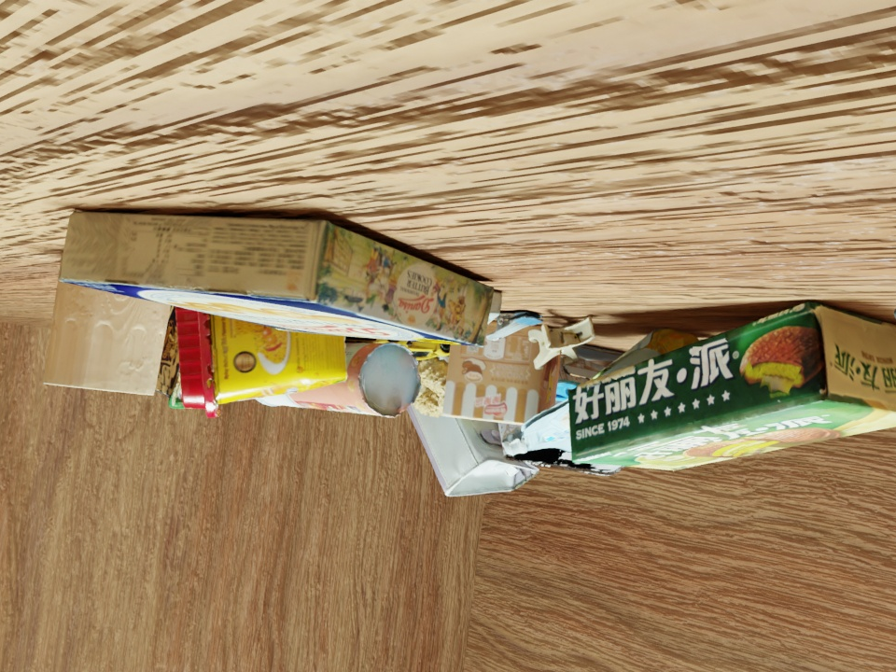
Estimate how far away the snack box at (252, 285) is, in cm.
52.2
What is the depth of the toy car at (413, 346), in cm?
92.5
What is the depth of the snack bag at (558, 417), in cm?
75.1
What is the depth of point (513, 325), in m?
0.710
